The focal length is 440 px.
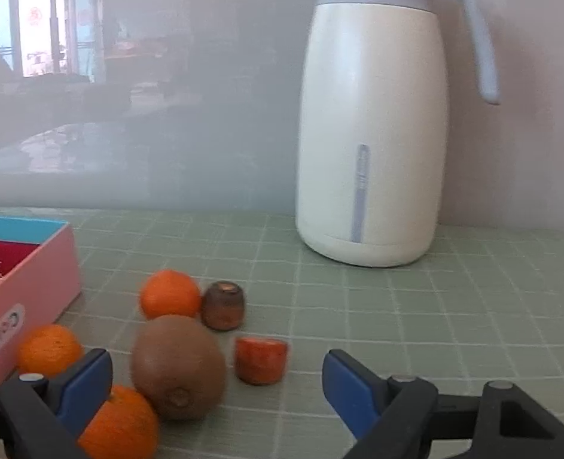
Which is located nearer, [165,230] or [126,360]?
[126,360]

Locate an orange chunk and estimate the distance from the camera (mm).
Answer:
(260, 360), 227 mm

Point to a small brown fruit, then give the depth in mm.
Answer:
(224, 304), 271 mm

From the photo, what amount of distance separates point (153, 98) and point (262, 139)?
0.419ft

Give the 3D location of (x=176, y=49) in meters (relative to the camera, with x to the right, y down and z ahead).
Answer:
(-0.107, -0.192, 0.439)

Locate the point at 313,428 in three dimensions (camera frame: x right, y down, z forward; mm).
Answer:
(18, 97, 205)

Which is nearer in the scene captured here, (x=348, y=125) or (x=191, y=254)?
(x=348, y=125)

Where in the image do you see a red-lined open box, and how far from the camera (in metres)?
(37,282), 0.248 metres

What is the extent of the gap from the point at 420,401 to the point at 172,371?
0.436 ft

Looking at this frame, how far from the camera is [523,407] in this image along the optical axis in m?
0.08

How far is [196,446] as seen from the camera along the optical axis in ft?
0.62

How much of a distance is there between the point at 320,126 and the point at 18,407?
0.31m

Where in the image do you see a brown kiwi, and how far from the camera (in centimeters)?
(178,366), 18.9 centimeters

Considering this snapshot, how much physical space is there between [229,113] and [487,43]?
269 millimetres

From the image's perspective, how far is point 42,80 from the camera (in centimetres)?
46.1

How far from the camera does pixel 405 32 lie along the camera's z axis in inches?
11.88

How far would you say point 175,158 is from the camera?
1.582 feet

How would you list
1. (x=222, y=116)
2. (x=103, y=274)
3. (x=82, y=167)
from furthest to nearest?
(x=82, y=167), (x=222, y=116), (x=103, y=274)

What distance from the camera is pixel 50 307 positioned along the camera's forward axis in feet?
0.87

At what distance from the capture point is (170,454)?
0.602ft

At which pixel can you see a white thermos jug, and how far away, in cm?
(375, 109), 31.7 cm

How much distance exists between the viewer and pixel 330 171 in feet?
1.13
